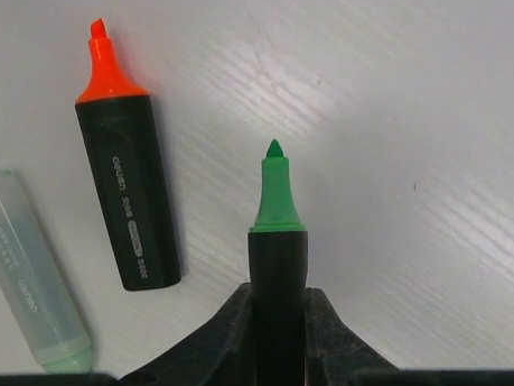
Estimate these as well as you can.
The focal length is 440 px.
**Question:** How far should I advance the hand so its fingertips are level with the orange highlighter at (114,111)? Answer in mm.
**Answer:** 52 mm

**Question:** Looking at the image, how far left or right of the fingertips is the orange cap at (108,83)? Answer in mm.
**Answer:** left: 62 mm

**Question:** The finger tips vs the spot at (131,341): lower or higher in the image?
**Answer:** higher

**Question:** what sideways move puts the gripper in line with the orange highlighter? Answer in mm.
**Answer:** left: 60 mm

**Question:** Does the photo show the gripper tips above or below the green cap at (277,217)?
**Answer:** below

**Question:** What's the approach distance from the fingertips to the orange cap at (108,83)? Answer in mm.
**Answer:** 60 mm

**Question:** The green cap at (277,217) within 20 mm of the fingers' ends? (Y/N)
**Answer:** N

